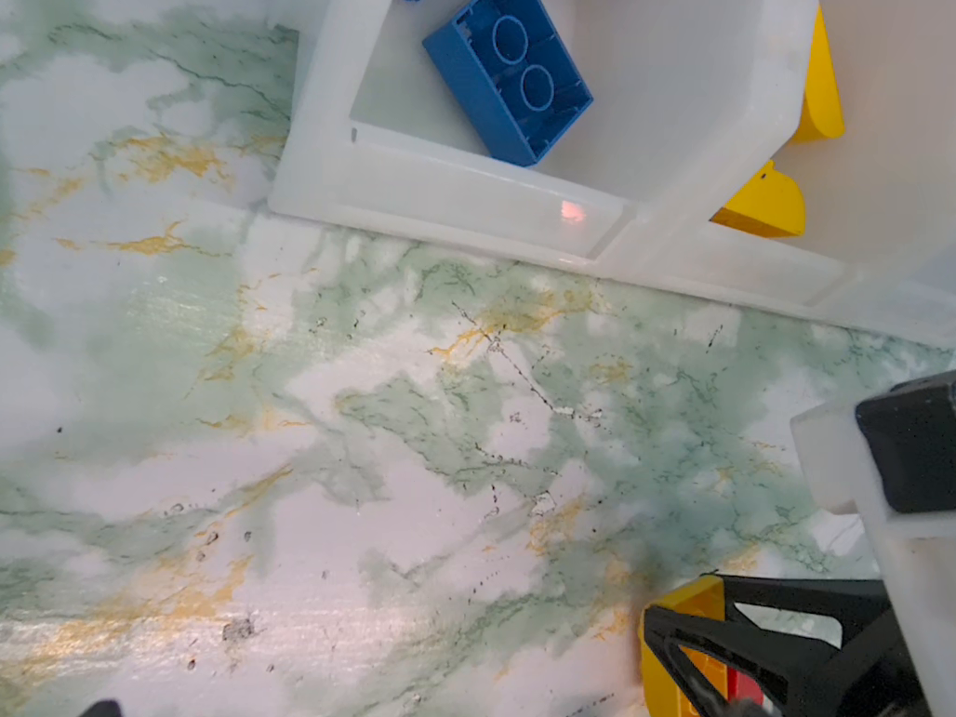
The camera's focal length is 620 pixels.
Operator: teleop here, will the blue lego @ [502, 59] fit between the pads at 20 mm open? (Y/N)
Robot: N
